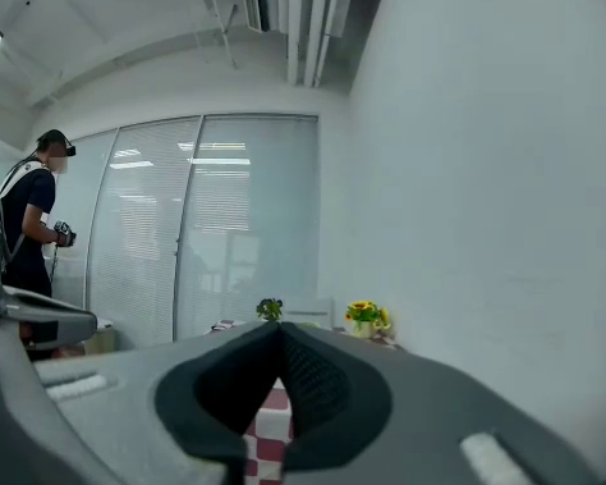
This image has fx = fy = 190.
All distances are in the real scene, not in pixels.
point-to-point distance the point at (x=201, y=173)–the point at (x=212, y=136): 1.2 ft
measured distance the point at (x=221, y=302) to the point at (x=302, y=254): 2.3 ft
the point at (x=243, y=215) depth: 4.6 ft
the point at (x=221, y=302) camera distance: 4.3 ft
the point at (x=201, y=284)–the point at (x=116, y=241) distance: 3.1 ft
the point at (x=201, y=284) range from camera: 4.3 ft
